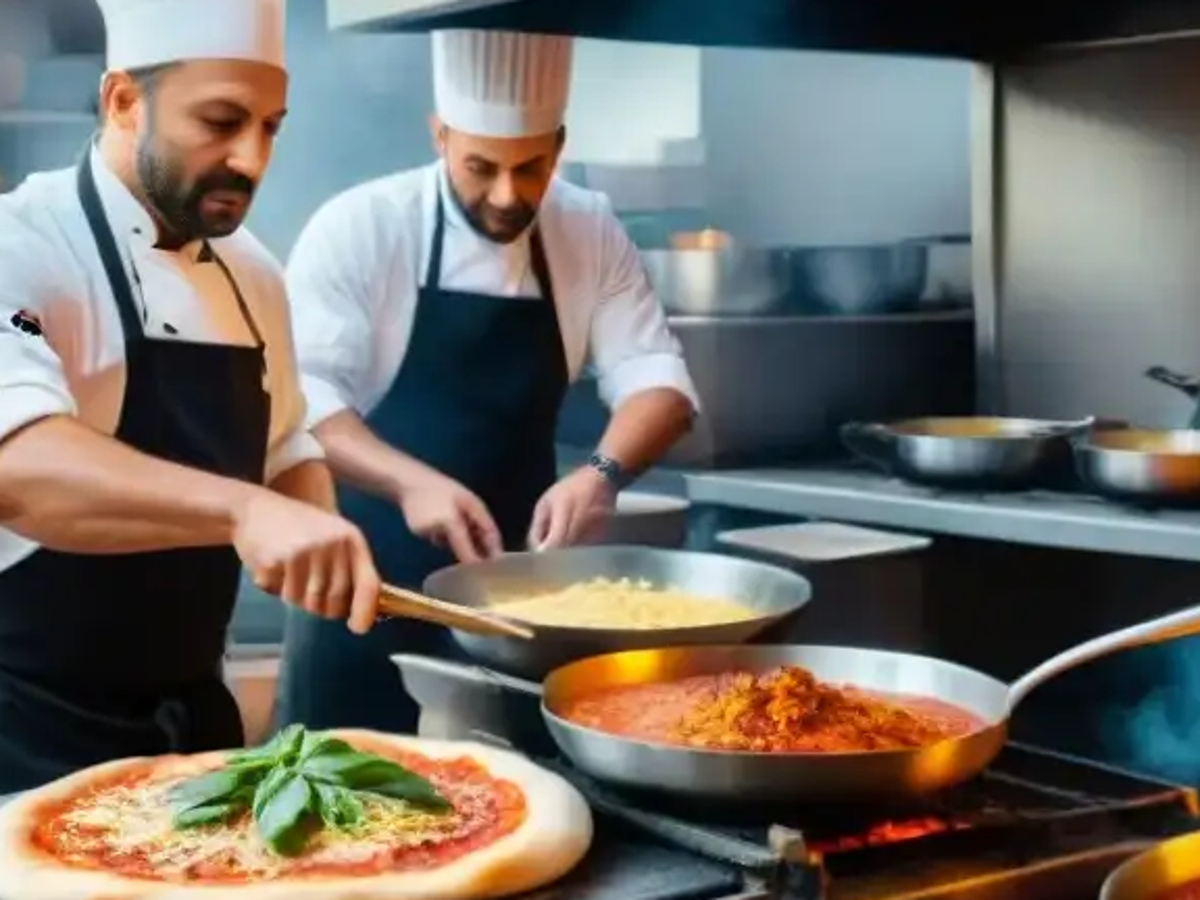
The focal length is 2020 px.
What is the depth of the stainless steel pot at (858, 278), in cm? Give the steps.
Edge pixels: (791, 281), (926, 273)
True size ≈ 25.3 cm
Size in the image = √((926 − 791)² + (281 − 273)²) = 135 px
Distance = focal length × true size / size in the image = 2020 × 25.3 / 135 = 378.6 cm
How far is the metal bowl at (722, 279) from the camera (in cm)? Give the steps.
Edge pixels: (651, 283), (786, 275)
True size ≈ 24.8 cm
Size in the image = √((786 − 651)² + (283 − 275)²) = 135 px
Distance = focal length × true size / size in the image = 2020 × 24.8 / 135 = 371.1 cm
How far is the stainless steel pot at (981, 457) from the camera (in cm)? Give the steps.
Edge pixels: (843, 426), (1090, 426)
True size ≈ 37.3 cm
Size in the image = 1090 − 843 = 247 px
Distance = focal length × true size / size in the image = 2020 × 37.3 / 247 = 305.0 cm
